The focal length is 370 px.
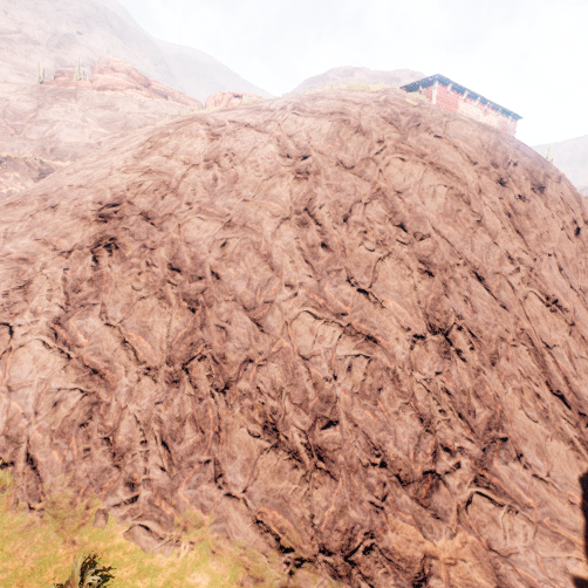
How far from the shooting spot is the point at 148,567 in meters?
3.96

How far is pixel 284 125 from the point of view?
9.76 m

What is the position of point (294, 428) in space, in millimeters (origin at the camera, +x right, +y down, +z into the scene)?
(2, 1878, 5279)

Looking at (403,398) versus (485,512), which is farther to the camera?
(403,398)

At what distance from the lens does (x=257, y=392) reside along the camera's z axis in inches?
219

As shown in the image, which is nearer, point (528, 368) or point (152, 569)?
point (152, 569)

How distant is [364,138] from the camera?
8884 mm

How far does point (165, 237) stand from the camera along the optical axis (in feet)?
24.8

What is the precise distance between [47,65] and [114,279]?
8081 centimetres

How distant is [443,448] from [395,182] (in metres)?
5.34

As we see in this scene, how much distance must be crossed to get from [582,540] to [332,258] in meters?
5.31

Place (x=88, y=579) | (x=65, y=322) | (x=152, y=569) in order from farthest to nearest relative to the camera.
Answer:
1. (x=65, y=322)
2. (x=152, y=569)
3. (x=88, y=579)

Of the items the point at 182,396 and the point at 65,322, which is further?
the point at 65,322

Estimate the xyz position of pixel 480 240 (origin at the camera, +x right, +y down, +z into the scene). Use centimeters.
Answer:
(366, -106, 745)

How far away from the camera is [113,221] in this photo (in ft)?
26.0

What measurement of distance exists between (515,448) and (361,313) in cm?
296

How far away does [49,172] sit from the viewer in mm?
31943

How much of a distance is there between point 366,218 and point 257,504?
545 centimetres

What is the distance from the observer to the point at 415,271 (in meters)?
7.00

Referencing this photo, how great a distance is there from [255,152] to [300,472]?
738 cm

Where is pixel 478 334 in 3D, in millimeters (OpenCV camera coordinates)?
(3126, 678, 6444)

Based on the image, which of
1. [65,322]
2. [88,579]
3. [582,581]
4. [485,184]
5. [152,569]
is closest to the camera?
[88,579]

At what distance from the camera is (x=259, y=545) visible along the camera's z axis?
169 inches
